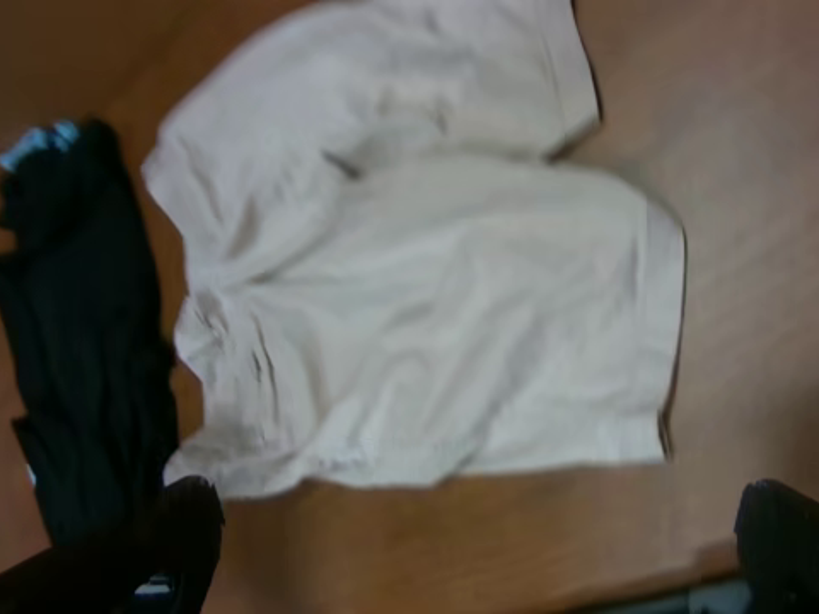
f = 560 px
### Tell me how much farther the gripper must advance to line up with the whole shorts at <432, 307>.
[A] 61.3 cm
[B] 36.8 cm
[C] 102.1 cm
[B] 36.8 cm

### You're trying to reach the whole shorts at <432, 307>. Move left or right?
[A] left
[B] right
[A] left

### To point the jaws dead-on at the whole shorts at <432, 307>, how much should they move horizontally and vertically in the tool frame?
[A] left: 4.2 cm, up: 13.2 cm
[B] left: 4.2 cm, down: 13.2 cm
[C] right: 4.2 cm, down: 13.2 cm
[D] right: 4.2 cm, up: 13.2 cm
[B] left: 4.2 cm, down: 13.2 cm

